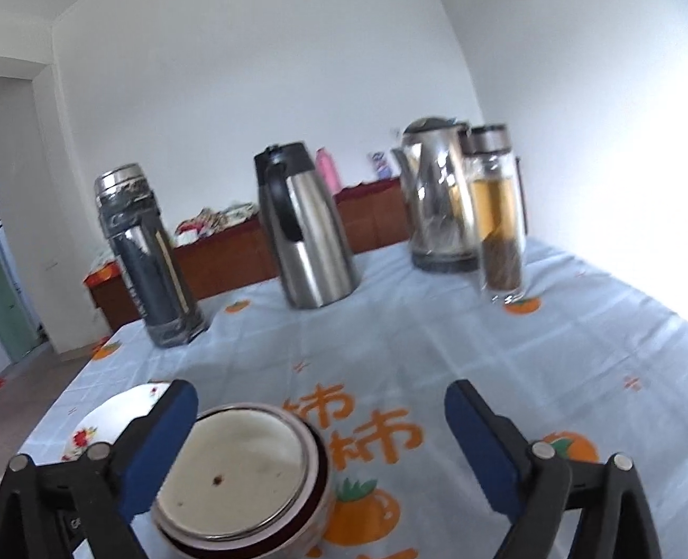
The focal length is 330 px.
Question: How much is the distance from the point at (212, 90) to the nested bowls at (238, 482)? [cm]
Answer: around 271.2 cm

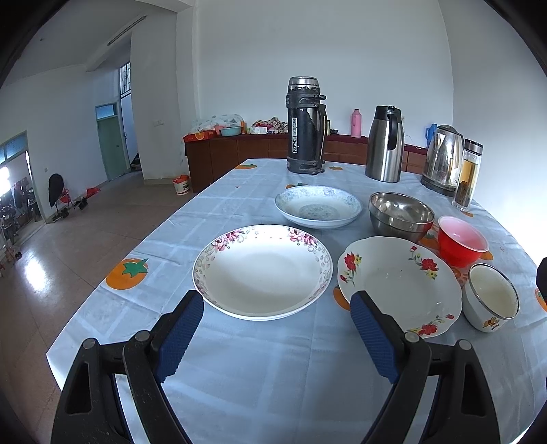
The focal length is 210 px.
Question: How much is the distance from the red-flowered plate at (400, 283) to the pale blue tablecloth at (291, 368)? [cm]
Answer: around 18.2 cm

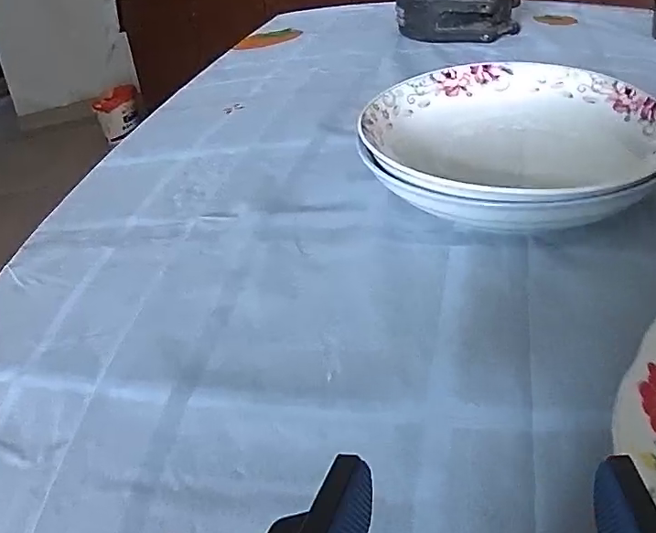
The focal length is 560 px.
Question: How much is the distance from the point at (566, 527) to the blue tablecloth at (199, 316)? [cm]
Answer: around 18.0 cm

